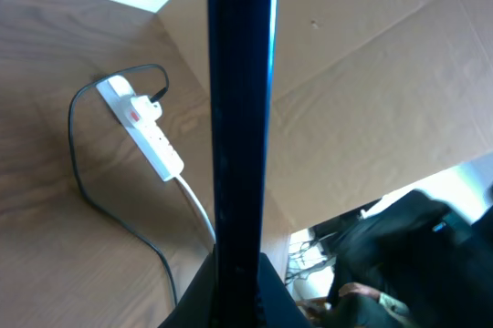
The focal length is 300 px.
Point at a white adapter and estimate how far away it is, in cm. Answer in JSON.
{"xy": [137, 112], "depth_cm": 48.8}
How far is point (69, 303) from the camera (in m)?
0.31
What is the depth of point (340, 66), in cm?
79.3
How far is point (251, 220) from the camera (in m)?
0.07
